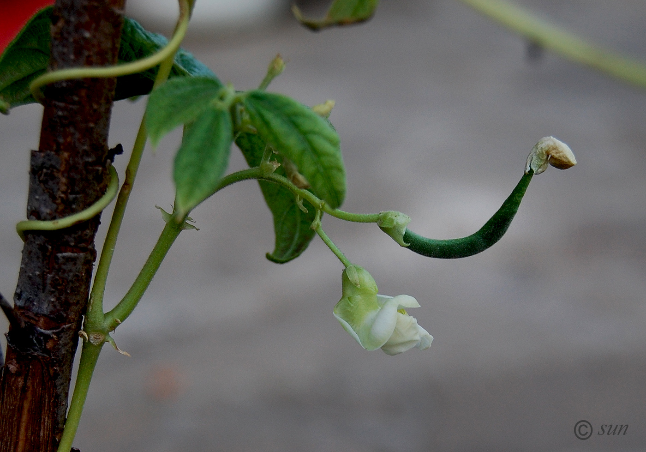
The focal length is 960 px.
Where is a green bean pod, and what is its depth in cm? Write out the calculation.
Location: (476, 237)
Edge pixels: (423, 255), (533, 174)
Apparent size = sqrt((533 - 423)^2 + (255 - 174)^2) = 137 px
Physical size: about 2.5 cm
Distance = focal length * physical size / apparent size = 960 * 2.5 / 137 = 17.5 cm
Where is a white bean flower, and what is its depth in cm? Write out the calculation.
Location: (378, 316)
Edge pixels: (342, 282), (424, 349)
Apparent size = sqrt((424 - 342)^2 + (349 - 282)^2) = 106 px
Physical size: about 2.1 cm
Distance = focal length * physical size / apparent size = 960 * 2.1 / 106 = 19.0 cm
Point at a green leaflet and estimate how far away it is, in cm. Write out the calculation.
Location: (279, 207)
Edge pixels: (248, 133), (300, 253)
Apparent size = sqrt((300 - 248)^2 + (253 - 133)^2) = 131 px
Physical size: about 2.9 cm
Distance = focal length * physical size / apparent size = 960 * 2.9 / 131 = 21.3 cm
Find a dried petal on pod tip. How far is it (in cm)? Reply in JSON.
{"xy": [550, 156], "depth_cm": 17.9}
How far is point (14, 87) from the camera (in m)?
0.194
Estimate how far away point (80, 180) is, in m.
0.167
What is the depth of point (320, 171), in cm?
15.6
